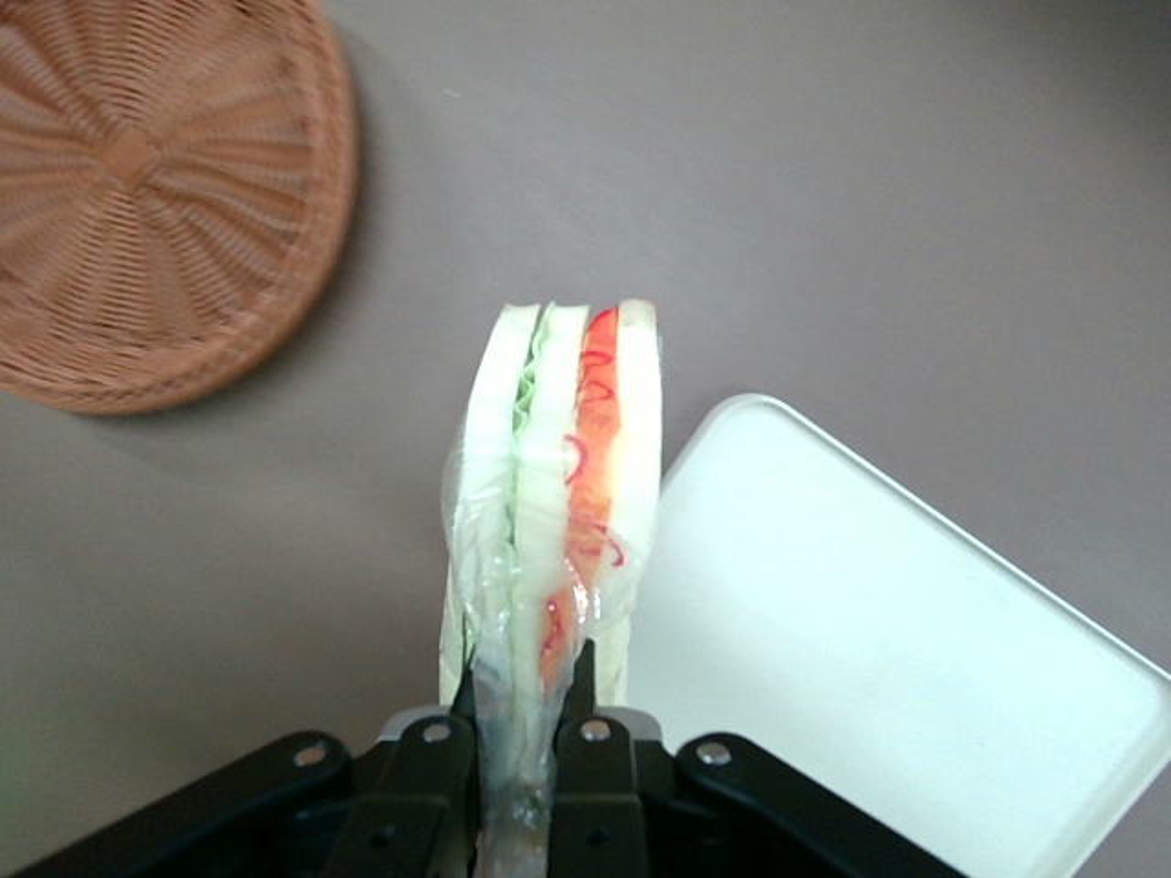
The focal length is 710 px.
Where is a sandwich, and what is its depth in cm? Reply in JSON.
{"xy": [549, 492], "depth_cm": 16.8}
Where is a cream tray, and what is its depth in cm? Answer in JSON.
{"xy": [879, 639], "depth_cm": 45.9}
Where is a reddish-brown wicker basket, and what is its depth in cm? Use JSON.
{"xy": [156, 183], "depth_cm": 41.9}
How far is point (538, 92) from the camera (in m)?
0.43
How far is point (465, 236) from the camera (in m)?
0.44
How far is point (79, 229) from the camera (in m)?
0.42
